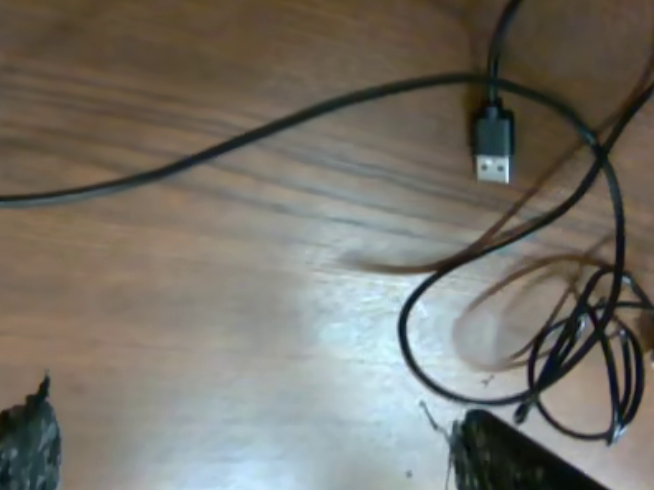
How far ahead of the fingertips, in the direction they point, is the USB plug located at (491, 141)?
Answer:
12.9 cm forward.
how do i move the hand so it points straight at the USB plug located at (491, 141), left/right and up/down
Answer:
The move is 8.5 cm right and 1.8 cm up.
